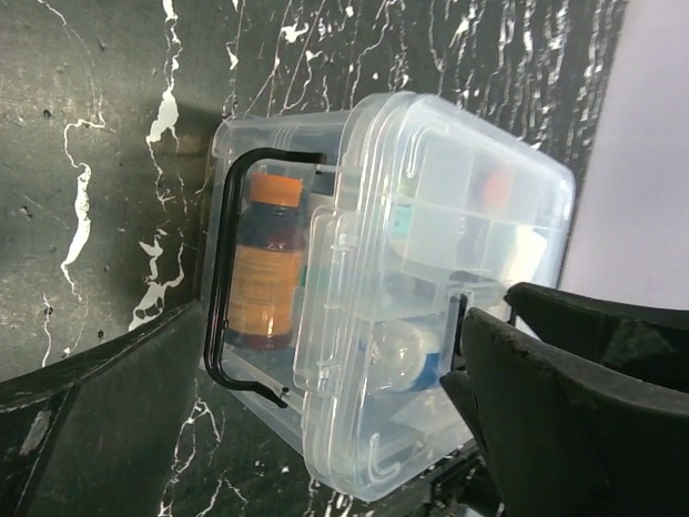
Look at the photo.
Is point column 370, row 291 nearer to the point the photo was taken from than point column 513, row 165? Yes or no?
yes
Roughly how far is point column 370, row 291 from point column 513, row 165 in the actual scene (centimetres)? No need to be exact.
12 centimeters
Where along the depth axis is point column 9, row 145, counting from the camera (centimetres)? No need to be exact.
18 centimeters
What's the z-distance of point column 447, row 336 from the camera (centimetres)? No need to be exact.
21 centimeters
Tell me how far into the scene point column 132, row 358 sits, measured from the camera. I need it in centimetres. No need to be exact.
10 centimeters
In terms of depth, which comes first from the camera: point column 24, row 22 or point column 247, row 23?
point column 24, row 22
